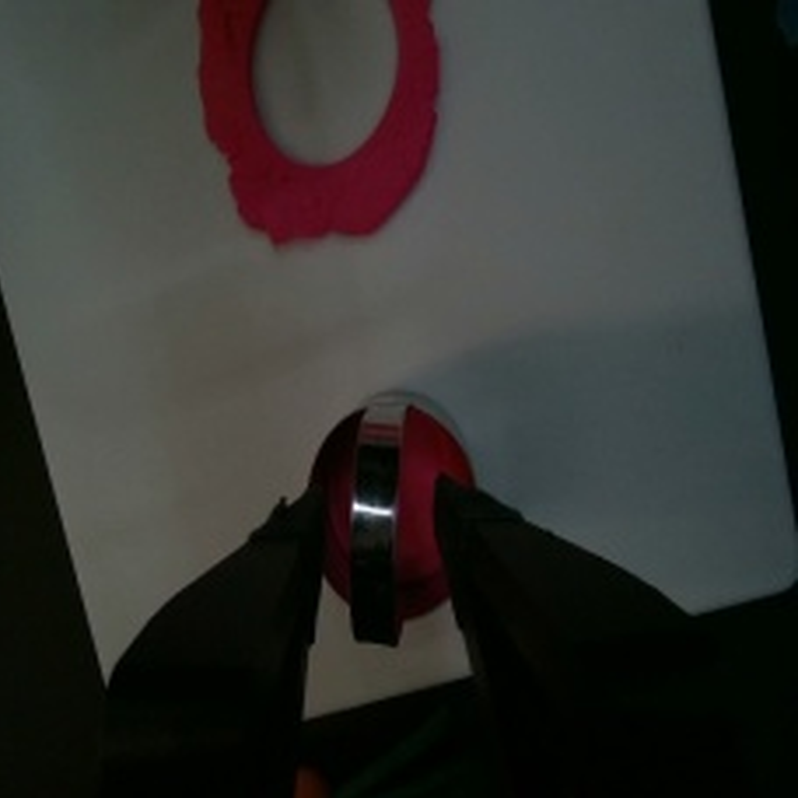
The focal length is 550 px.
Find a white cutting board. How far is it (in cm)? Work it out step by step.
Location: (565, 274)
Opposite edges: (15, 334), (747, 264)
Size in pixels = sqrt((747 - 15)**2 + (334 - 264)**2) = 735 px
Actual size ~ 27.1 cm
Depth = focal length * actual size / size in pixels = 550 * 27.1 / 735 = 20.3 cm
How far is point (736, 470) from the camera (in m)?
0.183
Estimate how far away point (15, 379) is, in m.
0.229
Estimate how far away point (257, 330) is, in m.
0.207
